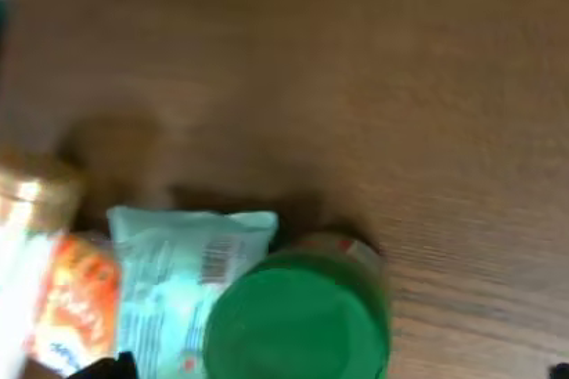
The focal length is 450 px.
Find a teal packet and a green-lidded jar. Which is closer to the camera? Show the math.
Teal packet: at (186, 251), depth ≈ 21.1 cm
Green-lidded jar: at (296, 354), depth ≈ 15.4 cm
Comparison: 15.4 < 21.1
Closer: green-lidded jar
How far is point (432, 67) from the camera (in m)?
0.22
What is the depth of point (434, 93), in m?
0.22
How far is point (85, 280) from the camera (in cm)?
22.4
